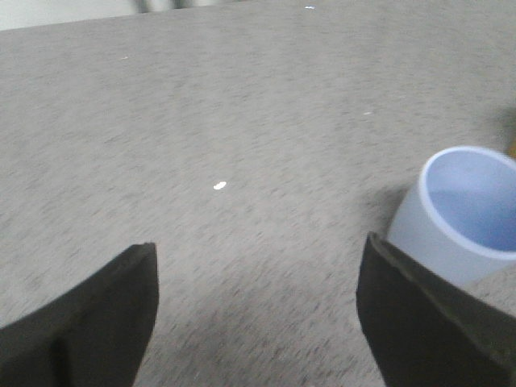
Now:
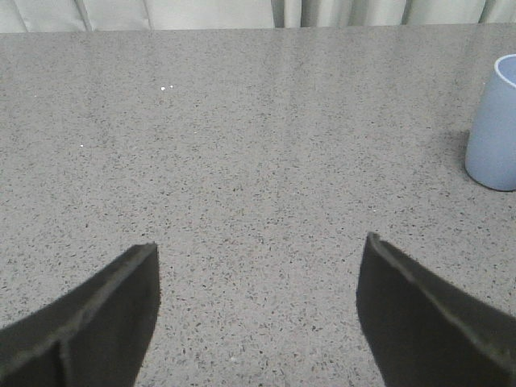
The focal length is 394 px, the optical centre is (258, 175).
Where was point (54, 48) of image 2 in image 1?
out of view
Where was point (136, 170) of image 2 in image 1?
out of view
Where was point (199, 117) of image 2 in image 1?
[36, 216]
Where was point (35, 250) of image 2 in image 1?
out of view
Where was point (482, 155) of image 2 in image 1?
hidden
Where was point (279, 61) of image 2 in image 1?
[150, 83]
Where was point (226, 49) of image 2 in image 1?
[73, 66]
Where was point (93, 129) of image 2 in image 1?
out of view
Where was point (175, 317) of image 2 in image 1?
out of view
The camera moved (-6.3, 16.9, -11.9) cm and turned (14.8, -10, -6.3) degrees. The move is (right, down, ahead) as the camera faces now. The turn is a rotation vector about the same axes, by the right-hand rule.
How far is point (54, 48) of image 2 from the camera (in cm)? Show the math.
In image 1: out of view, so can't triangulate
Estimated depth ≈ 57.4 cm
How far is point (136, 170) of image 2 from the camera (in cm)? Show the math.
In image 1: out of view, so can't triangulate
Estimated depth ≈ 38.4 cm
